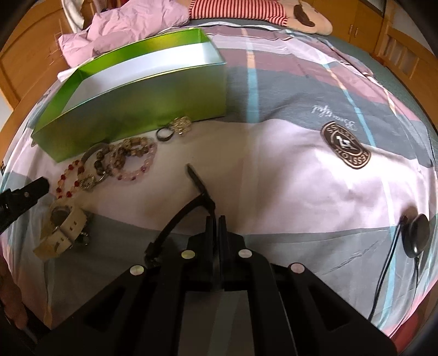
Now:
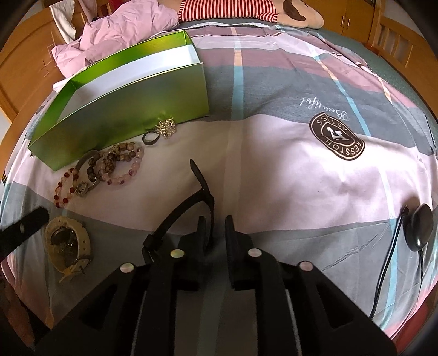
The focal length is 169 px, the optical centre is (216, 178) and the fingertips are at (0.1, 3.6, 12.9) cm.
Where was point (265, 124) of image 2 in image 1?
[280, 129]
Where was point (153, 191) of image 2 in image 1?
[165, 189]
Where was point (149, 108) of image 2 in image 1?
[163, 104]
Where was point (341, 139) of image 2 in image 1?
[349, 148]
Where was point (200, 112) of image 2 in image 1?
[217, 112]
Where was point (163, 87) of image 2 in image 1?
[178, 84]
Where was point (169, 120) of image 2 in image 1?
[184, 118]
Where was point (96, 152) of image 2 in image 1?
[104, 145]
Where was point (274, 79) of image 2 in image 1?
[287, 84]
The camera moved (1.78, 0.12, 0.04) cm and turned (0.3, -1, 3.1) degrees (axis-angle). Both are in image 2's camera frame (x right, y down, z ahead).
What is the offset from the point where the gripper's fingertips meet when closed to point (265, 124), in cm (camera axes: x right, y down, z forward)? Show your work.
Match in image 1: (280, 129)
Lens distortion: too large to triangulate
Estimated depth ~ 17.7 cm
Right of the camera ~ 5.5 cm
Down from the camera ~ -6.1 cm
From the fingertips = (right, down, depth) - fingertips = (5.5, -6.1, 17.7) - (0.1, 3.6, 12.9) = (5.4, -9.7, 4.8) cm
Between the fingers? no
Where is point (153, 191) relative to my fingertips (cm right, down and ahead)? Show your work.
Match in image 1: (165, 189)
Lens distortion: too large to triangulate
Estimated depth ~ 15.6 cm
Right of the camera ~ -6.1 cm
Down from the camera ~ 1.2 cm
From the fingertips = (right, down, depth) - fingertips = (-6.1, 1.2, 15.6) - (0.1, 3.6, 12.9) = (-6.2, -2.4, 2.7) cm
Between the fingers? no
